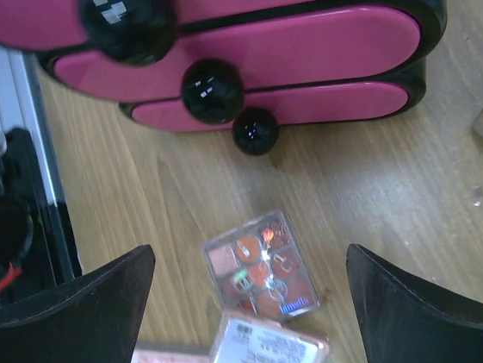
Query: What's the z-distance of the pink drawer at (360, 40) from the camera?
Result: Roughly 13.4 centimetres.
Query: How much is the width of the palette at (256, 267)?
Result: Roughly 6.7 centimetres.
